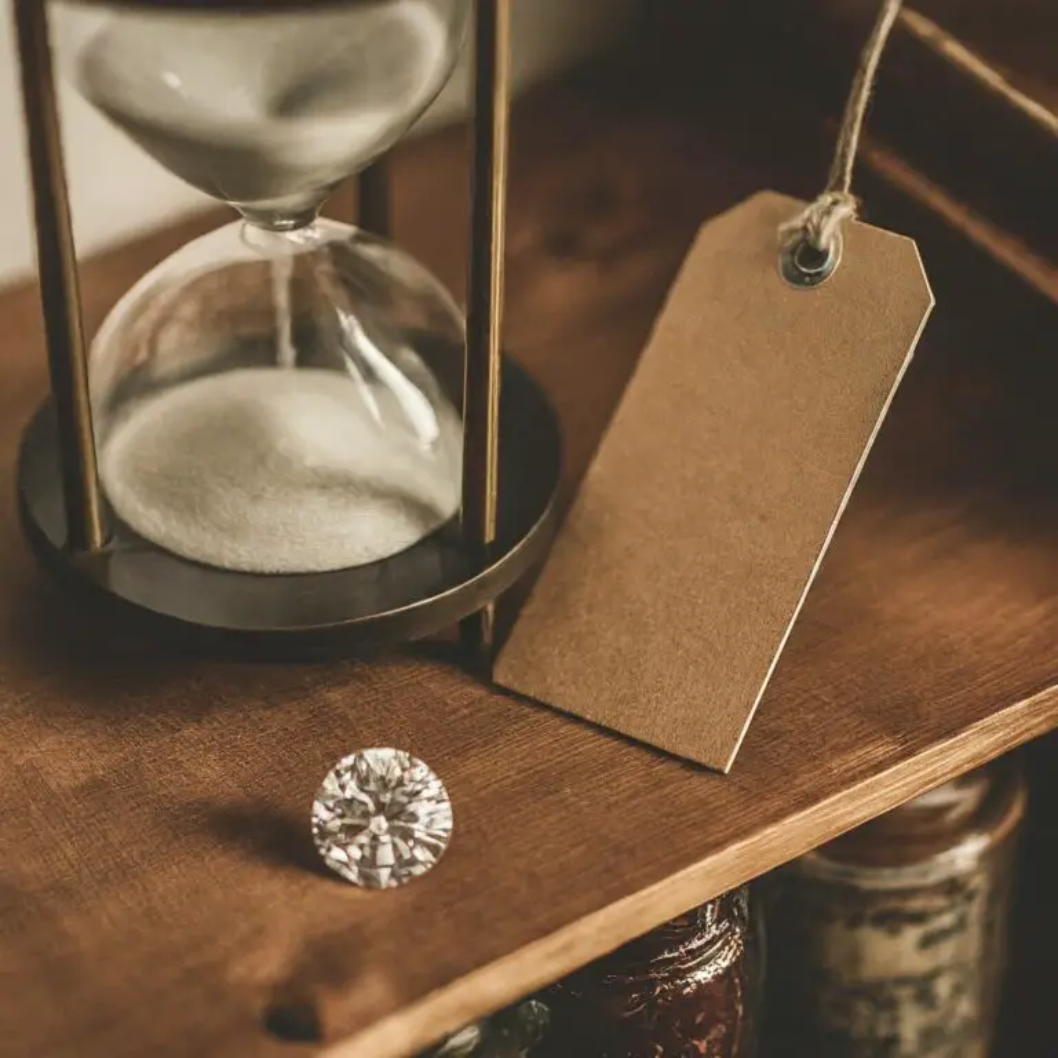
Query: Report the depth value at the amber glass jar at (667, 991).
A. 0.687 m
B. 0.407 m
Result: B.
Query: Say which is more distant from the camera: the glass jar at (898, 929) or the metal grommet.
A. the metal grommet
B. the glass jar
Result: B.
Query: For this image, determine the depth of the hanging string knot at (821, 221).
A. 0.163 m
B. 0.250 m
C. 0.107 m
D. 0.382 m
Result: D.
